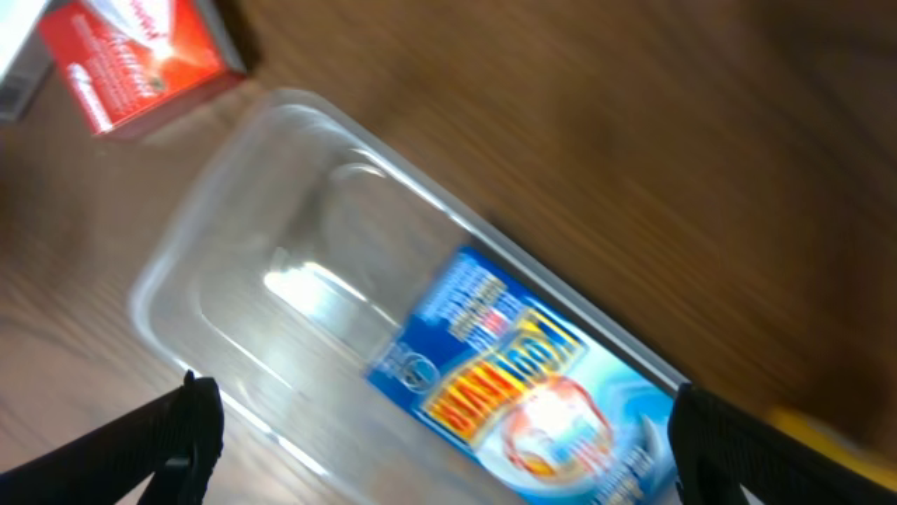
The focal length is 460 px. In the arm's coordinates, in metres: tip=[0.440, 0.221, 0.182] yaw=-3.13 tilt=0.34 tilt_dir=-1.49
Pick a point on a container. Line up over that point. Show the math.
Container: at (316, 236)
Spot straight below the gripper: (453, 287)
Gap right in the picture ≈ -0.089 m
Gap up in the picture ≈ 0.026 m
Picture right, in the arm's axes = (cos(yaw), sin(yaw)) = (cos(-3.13), sin(-3.13)) = (-1.000, -0.012)
Picture up, in the arm's axes = (-sin(yaw), cos(yaw)) = (0.012, -1.000)
Move = gap right * picture right + gap up * picture up = -0.089 * (-1.000, -0.012) + 0.026 * (0.012, -1.000) = (0.089, -0.025) m
Target = tip + move = (0.440, 0.221) + (0.089, -0.025) = (0.529, 0.196) m
Length of the move = sqrt(0.089^2 + (-0.025)^2) = 0.092 m
Lined up already (within 0.02 m)? 0.092 >= 0.02, so no
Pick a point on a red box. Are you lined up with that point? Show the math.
Red box: at (145, 54)
Spot straight below the gripper: (453, 287)
Gap right in the picture ≈ -0.173 m
Gap up in the picture ≈ 0.129 m
Picture right, in the arm's axes = (cos(yaw), sin(yaw)) = (cos(-3.13), sin(-3.13)) = (-1.000, -0.012)
Picture up, in the arm's axes = (-sin(yaw), cos(yaw)) = (0.012, -1.000)
Move = gap right * picture right + gap up * picture up = -0.173 * (-1.000, -0.012) + 0.129 * (0.012, -1.000) = (0.175, -0.127) m
Target = tip + move = (0.440, 0.221) + (0.175, -0.127) = (0.615, 0.094) m
Length of the move = sqrt(0.175^2 + (-0.127)^2) = 0.216 m
Lined up (within 0.02 m)? 0.216 >= 0.02, so no
